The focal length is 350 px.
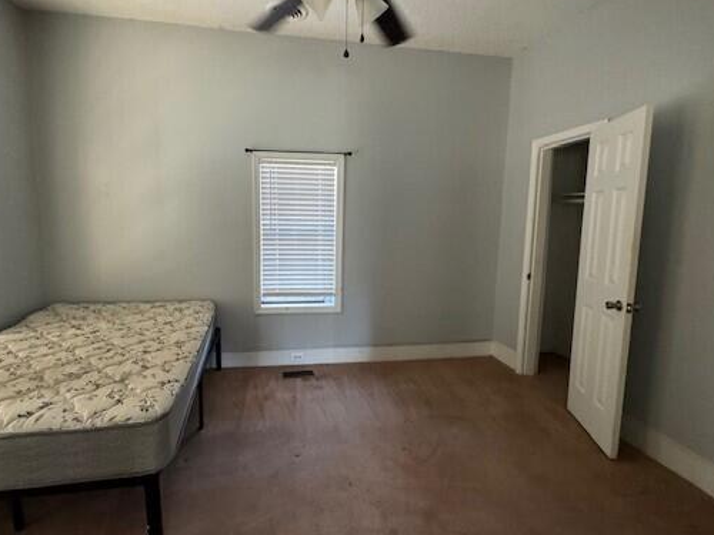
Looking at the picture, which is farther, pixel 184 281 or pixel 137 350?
pixel 184 281

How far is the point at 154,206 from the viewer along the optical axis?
268 cm

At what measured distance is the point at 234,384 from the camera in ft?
8.99

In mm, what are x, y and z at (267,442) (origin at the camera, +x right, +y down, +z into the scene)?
(-557, 1058, 2081)

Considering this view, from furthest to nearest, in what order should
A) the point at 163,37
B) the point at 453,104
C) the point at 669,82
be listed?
the point at 453,104 → the point at 163,37 → the point at 669,82

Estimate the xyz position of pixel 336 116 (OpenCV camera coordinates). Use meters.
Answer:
(-0.20, -1.30, 2.95)

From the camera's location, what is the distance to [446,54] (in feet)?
10.2

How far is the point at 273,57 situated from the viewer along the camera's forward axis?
109 inches

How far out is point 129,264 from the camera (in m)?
2.70

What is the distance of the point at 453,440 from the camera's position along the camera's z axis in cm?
225

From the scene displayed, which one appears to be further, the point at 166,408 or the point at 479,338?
the point at 479,338

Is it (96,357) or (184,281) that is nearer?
(96,357)

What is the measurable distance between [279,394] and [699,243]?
267 cm

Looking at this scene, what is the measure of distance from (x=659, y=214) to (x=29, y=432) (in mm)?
3161

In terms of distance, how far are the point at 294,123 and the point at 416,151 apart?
1.10 meters

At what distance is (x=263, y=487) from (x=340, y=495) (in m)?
0.39

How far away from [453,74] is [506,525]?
10.6 ft

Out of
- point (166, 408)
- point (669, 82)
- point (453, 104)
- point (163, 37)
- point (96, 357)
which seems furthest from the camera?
point (453, 104)

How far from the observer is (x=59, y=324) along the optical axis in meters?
2.16

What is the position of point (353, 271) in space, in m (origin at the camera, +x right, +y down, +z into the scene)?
(-0.06, 0.03, 3.18)

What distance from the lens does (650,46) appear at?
7.06ft

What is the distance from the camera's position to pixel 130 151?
2.58m

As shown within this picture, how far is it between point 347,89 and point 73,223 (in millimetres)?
2498
